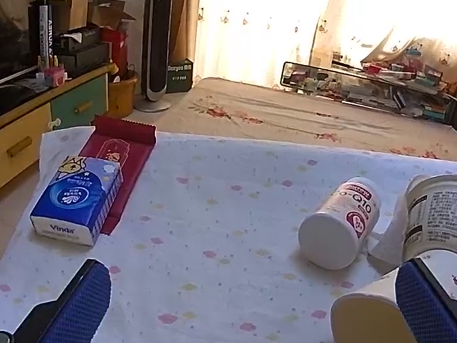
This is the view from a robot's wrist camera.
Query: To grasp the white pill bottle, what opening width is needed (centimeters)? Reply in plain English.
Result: Roughly 4.1 centimeters.
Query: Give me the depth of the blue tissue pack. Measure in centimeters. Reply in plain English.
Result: Looks like 24.9 centimeters.
